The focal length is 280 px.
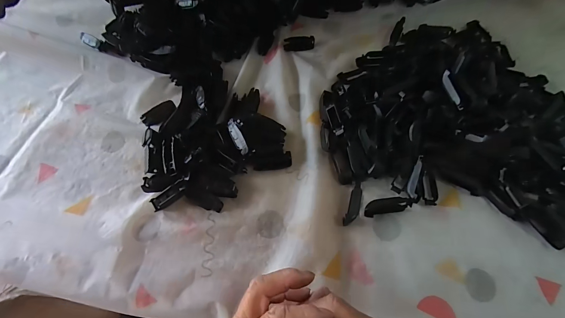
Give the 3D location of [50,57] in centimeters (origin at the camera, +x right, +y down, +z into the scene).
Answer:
(-36.1, -15.8, 44.0)

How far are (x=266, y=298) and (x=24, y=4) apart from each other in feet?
2.201

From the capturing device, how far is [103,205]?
1.134 feet

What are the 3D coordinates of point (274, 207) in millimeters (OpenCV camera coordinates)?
(-10, 59, 345)

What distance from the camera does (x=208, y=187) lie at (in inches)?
13.34

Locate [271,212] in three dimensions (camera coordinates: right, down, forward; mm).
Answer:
(-14, 65, 342)

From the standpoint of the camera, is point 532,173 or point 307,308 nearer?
point 307,308

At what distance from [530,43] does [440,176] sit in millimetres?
301

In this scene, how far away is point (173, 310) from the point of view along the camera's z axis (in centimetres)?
30.0

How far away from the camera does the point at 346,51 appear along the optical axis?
1.480ft

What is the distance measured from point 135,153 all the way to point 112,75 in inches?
5.63

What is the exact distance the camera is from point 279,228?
33.4 cm

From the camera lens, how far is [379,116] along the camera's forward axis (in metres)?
0.362

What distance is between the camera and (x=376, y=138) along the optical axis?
0.356 meters

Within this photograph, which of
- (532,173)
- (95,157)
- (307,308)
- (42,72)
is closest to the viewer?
(307,308)

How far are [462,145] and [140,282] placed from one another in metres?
0.405

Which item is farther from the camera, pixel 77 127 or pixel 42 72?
pixel 42 72

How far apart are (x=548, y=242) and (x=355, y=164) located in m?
0.224

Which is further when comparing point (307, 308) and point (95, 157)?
point (95, 157)

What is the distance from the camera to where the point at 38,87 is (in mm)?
425

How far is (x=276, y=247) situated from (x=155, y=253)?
13.7cm

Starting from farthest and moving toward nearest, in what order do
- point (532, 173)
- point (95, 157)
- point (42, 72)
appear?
point (42, 72) → point (95, 157) → point (532, 173)

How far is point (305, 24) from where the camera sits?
0.481 m
